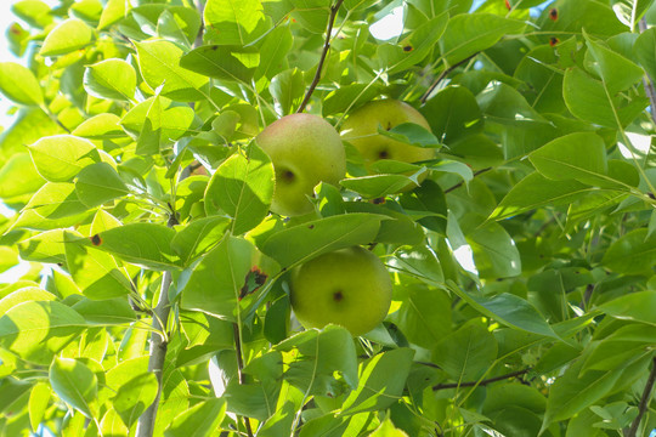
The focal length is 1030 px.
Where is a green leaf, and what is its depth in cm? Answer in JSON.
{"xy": [321, 237], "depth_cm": 64.5}
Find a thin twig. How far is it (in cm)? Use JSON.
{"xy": [481, 382], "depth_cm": 86.9}
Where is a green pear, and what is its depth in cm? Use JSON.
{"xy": [301, 159], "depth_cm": 70.5}
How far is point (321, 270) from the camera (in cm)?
69.7
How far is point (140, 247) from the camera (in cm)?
64.6
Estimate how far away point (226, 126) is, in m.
0.739
